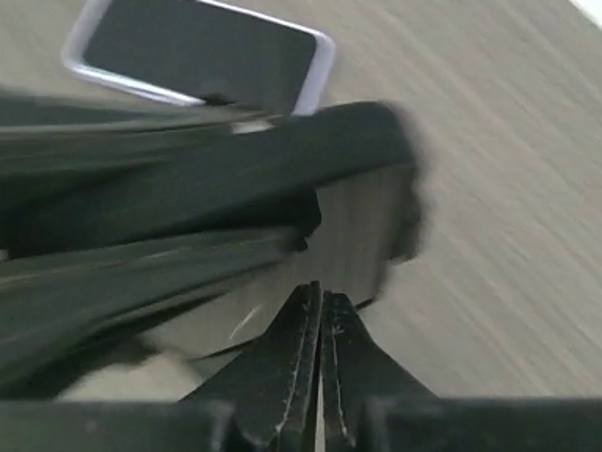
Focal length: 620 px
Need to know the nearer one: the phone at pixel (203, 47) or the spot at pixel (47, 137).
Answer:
The spot at pixel (47, 137)
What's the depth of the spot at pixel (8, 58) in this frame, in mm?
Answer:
Approximately 392 mm
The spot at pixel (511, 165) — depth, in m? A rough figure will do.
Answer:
Approximately 0.37 m
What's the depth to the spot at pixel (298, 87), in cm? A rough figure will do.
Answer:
Approximately 38 cm
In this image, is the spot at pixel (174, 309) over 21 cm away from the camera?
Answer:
No
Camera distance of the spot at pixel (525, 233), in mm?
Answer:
Approximately 355 mm
